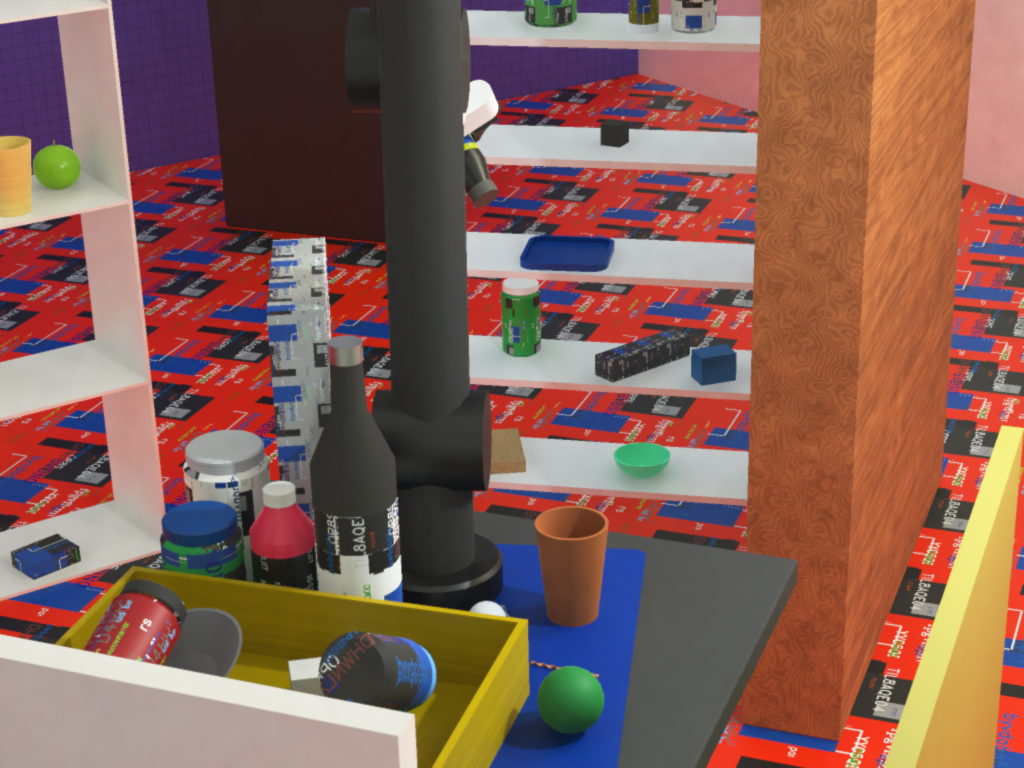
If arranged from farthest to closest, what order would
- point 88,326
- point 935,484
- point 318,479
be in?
point 88,326 > point 935,484 > point 318,479

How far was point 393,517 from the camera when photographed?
5.641ft

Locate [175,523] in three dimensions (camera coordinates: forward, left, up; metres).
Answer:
(1.772, 0.309, -0.128)

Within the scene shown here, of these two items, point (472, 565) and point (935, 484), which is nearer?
point (472, 565)

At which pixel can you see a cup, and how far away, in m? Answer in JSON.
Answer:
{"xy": [572, 562], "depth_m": 1.770}

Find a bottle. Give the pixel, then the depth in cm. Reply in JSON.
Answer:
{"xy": [354, 489], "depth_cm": 168.3}

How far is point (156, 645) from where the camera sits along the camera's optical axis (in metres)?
1.584

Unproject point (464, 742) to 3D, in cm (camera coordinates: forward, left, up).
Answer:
(152.5, 3.8, -28.3)

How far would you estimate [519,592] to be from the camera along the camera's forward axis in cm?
186.8

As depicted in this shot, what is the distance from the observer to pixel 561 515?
1819 millimetres

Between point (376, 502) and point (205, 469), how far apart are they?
22.4 centimetres

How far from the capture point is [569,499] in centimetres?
341.8

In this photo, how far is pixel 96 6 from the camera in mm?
2898

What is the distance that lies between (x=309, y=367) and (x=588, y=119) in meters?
4.009

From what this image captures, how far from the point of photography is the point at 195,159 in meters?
5.412

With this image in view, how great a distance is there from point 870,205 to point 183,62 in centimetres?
324.9

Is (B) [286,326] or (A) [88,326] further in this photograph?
(A) [88,326]

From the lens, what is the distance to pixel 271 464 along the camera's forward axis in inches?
140.90

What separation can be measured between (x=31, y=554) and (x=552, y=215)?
2035mm
